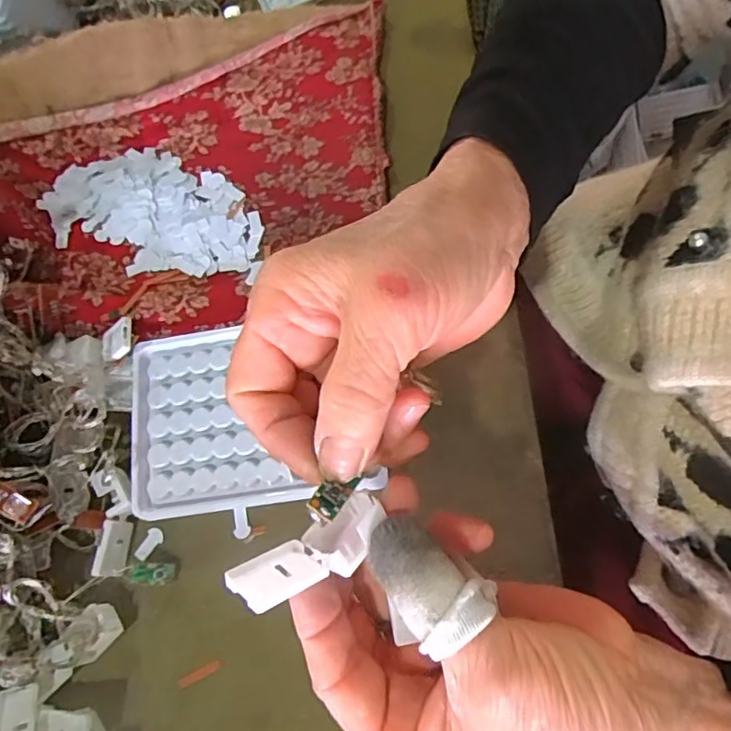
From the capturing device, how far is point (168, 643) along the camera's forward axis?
0.28m

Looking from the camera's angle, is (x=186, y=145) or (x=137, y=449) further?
(x=186, y=145)

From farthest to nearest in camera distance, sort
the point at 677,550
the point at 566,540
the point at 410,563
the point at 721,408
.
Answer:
the point at 566,540 → the point at 677,550 → the point at 721,408 → the point at 410,563

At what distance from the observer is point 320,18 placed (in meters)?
0.37

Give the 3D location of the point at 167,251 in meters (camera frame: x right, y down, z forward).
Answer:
(-0.117, -0.067, 0.335)

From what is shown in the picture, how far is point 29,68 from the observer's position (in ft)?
1.06

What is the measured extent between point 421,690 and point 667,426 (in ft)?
0.60

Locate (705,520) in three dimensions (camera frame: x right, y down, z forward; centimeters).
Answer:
(16.9, 7.7, 28.3)

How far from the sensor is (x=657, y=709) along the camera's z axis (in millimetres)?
179

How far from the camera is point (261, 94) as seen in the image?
359 millimetres

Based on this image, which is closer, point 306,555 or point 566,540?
point 306,555

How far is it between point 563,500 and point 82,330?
12.27 inches

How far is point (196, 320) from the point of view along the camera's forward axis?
318 millimetres

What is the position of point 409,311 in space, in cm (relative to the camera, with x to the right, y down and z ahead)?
(1.3, -1.6, 16.6)

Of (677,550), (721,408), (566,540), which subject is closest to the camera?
(721,408)

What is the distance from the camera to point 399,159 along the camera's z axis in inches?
13.91

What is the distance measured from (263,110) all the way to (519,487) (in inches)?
10.78

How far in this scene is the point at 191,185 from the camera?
34.6 cm

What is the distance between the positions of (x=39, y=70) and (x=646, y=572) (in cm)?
45.0

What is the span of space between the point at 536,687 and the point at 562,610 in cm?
4.3

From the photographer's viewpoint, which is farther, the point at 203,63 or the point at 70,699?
the point at 203,63

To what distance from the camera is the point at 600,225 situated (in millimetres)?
392

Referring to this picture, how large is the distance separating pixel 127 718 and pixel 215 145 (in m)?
0.32
